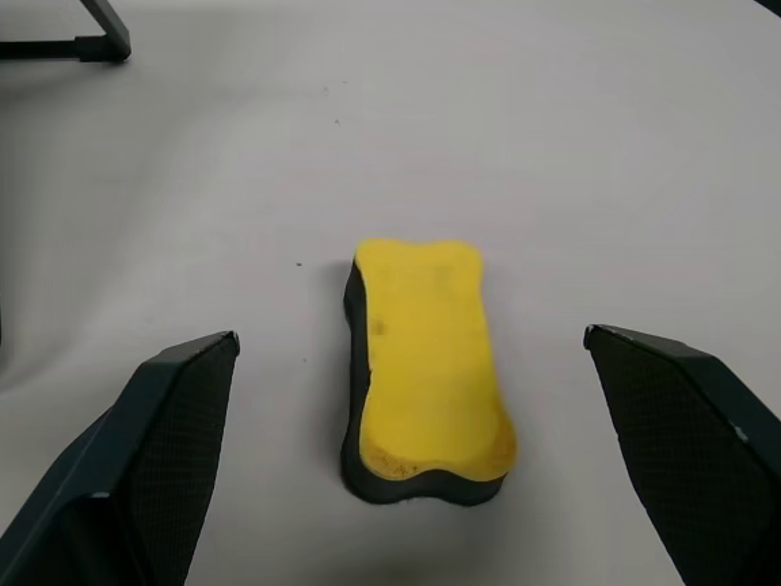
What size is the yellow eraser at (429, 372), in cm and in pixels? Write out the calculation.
Actual size ~ 6.3 cm
Edges: (428, 496), (432, 243)
Size in pixels = sqrt((432 - 428)**2 + (496 - 243)**2) = 253 px
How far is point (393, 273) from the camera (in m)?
0.134
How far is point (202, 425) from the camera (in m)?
0.083
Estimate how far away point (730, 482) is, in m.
0.065
